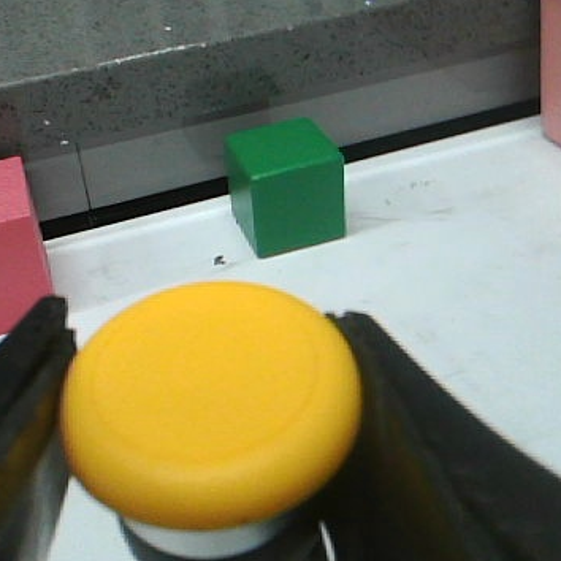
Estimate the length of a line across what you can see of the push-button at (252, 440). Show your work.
True size ≈ 3.4 cm
Endpoints: (64, 440), (354, 440)
Apparent size = 354 − 64 = 290 px
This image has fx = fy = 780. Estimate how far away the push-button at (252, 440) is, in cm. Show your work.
Distance = focal length × true size ÷ apparent size = 780 × 3.4 ÷ 290 = 9.1 cm
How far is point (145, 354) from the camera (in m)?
0.099
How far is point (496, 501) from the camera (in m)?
0.068
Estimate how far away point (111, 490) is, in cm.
8.5
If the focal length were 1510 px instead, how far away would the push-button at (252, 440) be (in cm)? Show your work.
Distance = focal length × true size ÷ apparent size = 1510 × 3.4 ÷ 290 = 17.7 cm
